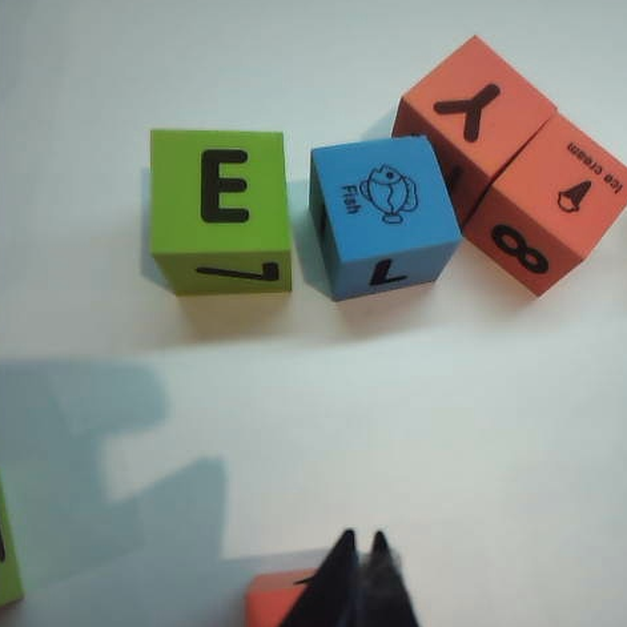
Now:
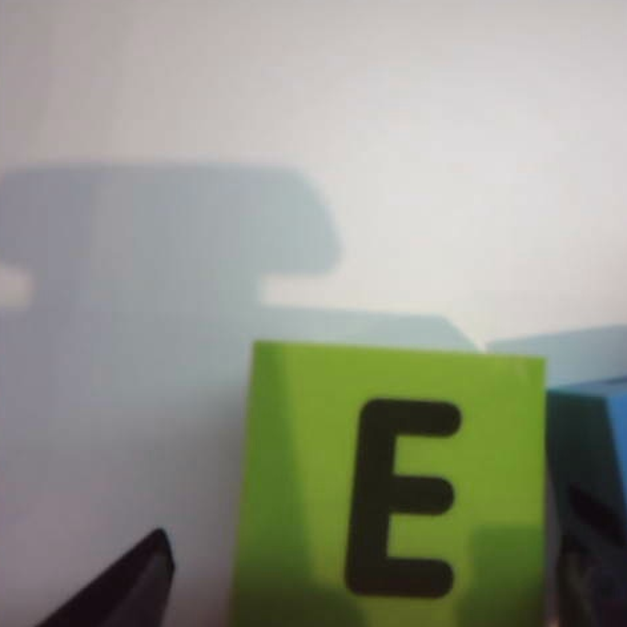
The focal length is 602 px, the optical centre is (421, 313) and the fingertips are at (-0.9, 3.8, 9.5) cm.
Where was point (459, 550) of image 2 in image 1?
[250, 205]
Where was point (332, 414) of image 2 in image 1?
[189, 156]
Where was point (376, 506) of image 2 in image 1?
[212, 189]
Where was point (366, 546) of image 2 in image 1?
[209, 204]
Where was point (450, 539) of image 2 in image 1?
[246, 201]
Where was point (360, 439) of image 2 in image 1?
[202, 165]
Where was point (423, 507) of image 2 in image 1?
[234, 189]
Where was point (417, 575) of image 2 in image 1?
[233, 214]
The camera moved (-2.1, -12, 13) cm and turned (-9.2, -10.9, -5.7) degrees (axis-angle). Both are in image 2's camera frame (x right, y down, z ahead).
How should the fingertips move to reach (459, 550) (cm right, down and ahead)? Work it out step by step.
Match in image 1: (250, 205)
Lens distortion: small
Corrected for the turn = (250, 205) rotated by (9.2, 10.9, 5.7) degrees = (380, 96)
Shift in y = 96 - 550 = -454 px
Pixels from centre = 96 - 313 = -217 px
Depth = (focal length × move down - pixels from centre × move ahead) / shift = (602 × (-12) - (-217) × 13) / (-454) = (-7224 - (-2821)) / (-454) = -4403 / (-454) = 9.7 cm
Right of the camera = (x - centre x) × depth / focal length = (459 - 421) × 9.7 / 602 = 0.6 cm
Down from the camera = (y - centre y) × depth / focal length = (550 - 313) × 9.7 / 602 = 3.8 cm
Offset = (right, down, depth) - fingertips = (0.6, 3.8, 9.7) - (-0.9, 3.8, 9.5) = (1.5, 0.0, 0.2) cm
Between the fingers? yes
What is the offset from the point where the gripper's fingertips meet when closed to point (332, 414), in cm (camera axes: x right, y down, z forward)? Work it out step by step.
Match in image 1: (189, 156)
Lens distortion: small
Corrected for the turn = (189, 156) rotated by (9.2, 10.9, 5.7) degrees = (325, 41)
Shift in y = 41 - 414 = -373 px
Pixels from centre = 41 - 313 = -272 px
Depth = (focal length × move down - pixels from centre × move ahead) / shift = (602 × (-12) - (-272) × 13) / (-373) = (-7224 - (-3536)) / (-373) = -3688 / (-373) = 9.9 cm
Right of the camera = (x - centre x) × depth / focal length = (332 - 421) × 9.9 / 602 = -1.5 cm
Down from the camera = (y - centre y) × depth / focal length = (414 - 313) × 9.9 / 602 = 1.7 cm
Offset = (right, down, depth) - fingertips = (-1.5, 1.7, 9.9) - (-0.9, 3.8, 9.5) = (-0.6, -2.1, 0.4) cm
Between the fingers? maybe
